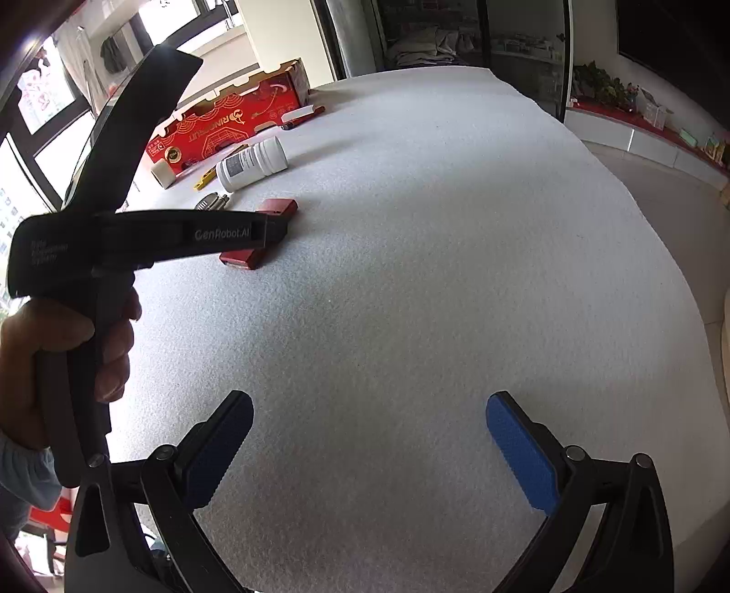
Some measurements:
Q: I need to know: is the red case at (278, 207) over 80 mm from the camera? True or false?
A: true
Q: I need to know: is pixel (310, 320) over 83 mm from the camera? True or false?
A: true
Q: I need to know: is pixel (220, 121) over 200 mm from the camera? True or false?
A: true
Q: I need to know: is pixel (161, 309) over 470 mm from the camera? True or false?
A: false
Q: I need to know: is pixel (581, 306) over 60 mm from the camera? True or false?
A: true
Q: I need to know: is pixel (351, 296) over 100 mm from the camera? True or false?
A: true
